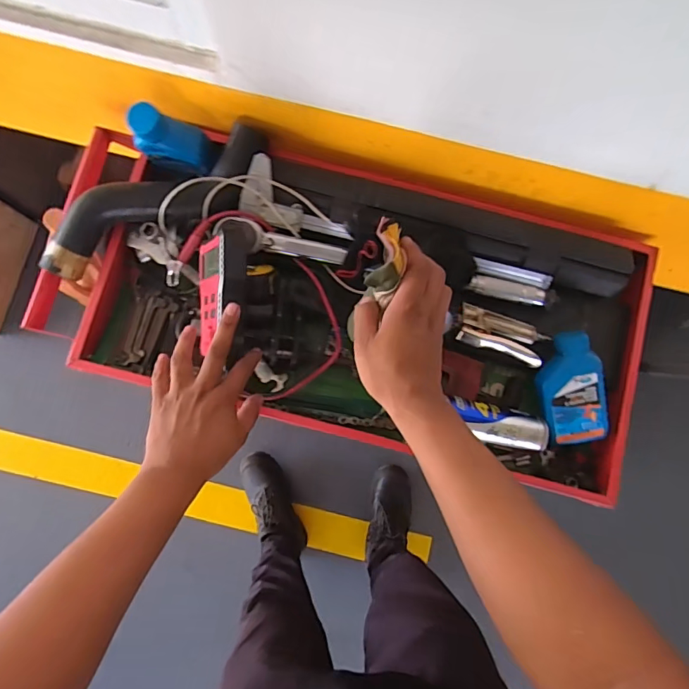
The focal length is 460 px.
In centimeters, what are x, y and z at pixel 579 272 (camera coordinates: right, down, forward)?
(29.6, -9.1, 57.8)

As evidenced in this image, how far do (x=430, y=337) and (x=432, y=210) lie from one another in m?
0.224

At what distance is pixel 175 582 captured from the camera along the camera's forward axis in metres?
1.221

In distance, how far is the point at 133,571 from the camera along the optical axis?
36.9 cm

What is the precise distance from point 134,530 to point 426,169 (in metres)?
0.508

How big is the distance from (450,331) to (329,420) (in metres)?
0.193

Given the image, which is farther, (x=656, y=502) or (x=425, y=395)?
(x=656, y=502)

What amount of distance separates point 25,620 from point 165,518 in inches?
4.55

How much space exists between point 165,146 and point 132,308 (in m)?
0.214

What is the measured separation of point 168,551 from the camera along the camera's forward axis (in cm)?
123.8

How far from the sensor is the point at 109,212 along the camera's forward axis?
0.546 metres

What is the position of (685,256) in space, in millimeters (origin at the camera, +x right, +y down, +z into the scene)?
(633, -164, 853)

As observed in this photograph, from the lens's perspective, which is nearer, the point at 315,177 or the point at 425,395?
the point at 425,395

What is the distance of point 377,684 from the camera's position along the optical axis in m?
0.495

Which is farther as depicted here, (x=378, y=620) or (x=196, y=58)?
(x=378, y=620)

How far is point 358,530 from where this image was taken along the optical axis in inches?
47.54

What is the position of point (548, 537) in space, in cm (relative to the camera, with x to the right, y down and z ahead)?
(14.3, 13.5, 32.3)

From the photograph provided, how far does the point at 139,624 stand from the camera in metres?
1.190

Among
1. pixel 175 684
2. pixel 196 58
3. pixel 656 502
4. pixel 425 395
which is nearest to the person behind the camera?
pixel 425 395

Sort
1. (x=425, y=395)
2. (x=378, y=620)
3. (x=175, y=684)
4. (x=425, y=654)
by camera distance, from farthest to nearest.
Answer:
(x=175, y=684)
(x=378, y=620)
(x=425, y=654)
(x=425, y=395)

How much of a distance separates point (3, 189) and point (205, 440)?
3.647ft

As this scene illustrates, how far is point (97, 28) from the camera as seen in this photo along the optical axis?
19.61 inches

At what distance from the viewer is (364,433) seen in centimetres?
59.3
